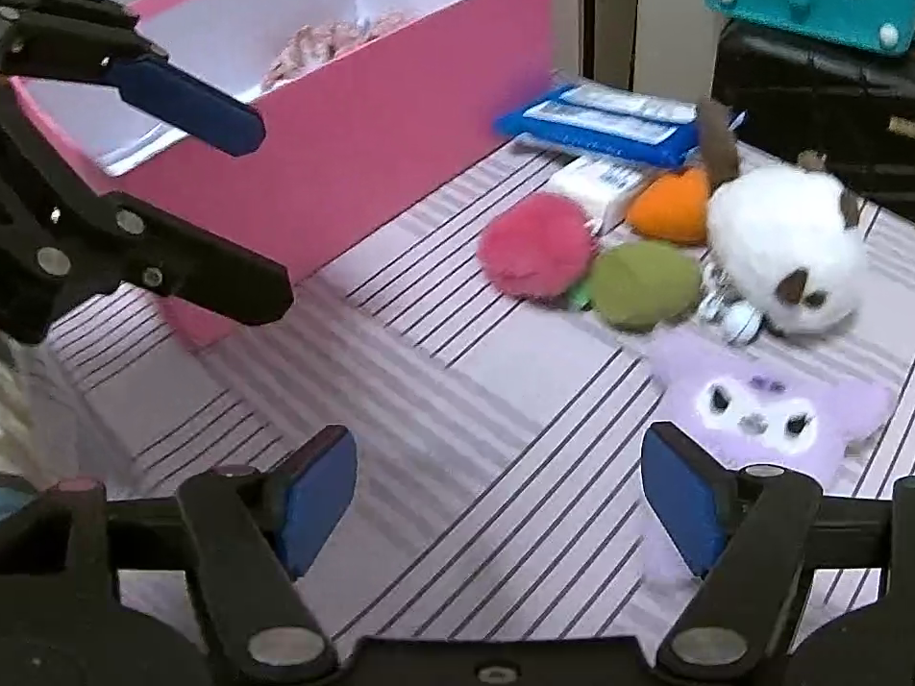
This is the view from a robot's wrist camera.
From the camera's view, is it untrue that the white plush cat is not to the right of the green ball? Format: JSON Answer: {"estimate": "yes"}
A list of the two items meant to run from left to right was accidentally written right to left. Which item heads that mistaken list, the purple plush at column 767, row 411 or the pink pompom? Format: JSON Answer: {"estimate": "the purple plush"}
